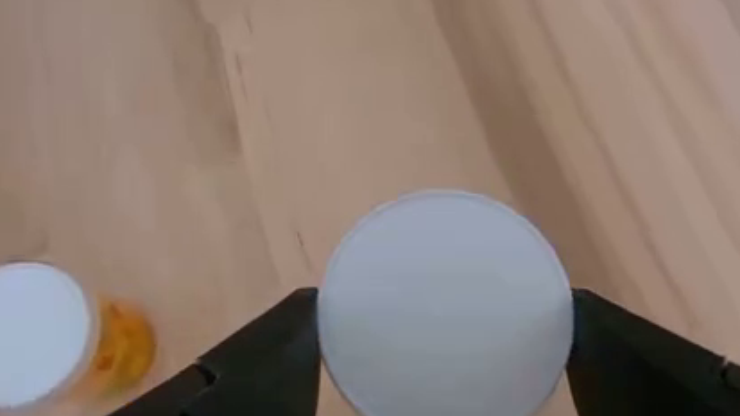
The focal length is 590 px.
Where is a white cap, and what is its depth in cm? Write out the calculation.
Location: (443, 296)
Edges: (318, 318), (572, 318)
Span in pixels = 572 - 318 = 254 px
Physical span ≈ 4.2 cm
Depth = focal length · physical span / span in pixels = 590 · 4.2 / 254 = 9.8 cm
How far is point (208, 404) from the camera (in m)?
0.07
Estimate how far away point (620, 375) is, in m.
0.08
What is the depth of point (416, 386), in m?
0.09
